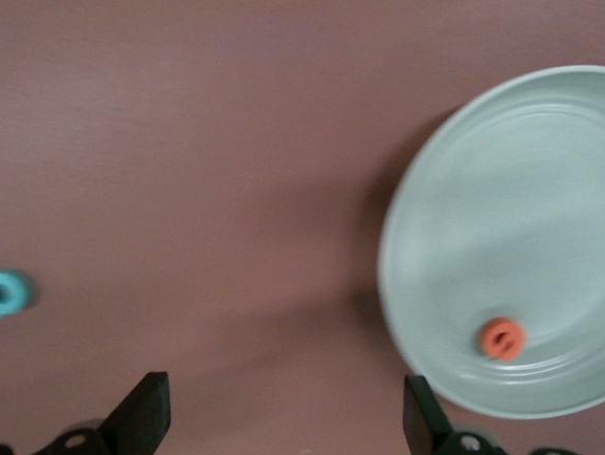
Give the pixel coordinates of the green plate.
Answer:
(564, 193)

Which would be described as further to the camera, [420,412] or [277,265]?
[277,265]

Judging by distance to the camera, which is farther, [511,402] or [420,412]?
[511,402]

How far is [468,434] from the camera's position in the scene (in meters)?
0.104

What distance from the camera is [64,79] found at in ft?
0.690

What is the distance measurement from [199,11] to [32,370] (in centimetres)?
22.2

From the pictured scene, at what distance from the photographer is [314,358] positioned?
247 millimetres

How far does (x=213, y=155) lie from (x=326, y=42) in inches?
3.32

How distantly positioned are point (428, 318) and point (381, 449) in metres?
0.098

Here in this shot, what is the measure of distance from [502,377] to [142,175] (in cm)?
24.7

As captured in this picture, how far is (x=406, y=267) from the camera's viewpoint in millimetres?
230

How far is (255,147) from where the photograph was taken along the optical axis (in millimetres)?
221

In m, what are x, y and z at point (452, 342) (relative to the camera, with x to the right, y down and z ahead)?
(0.093, 0.071, 0.245)

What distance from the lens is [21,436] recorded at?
0.246 metres

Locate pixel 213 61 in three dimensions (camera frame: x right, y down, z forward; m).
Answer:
(-0.046, -0.086, 0.212)

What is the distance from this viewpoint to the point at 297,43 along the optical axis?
21.3 centimetres

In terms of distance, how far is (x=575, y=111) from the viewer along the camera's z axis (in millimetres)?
221

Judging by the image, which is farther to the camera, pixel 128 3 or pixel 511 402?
pixel 511 402
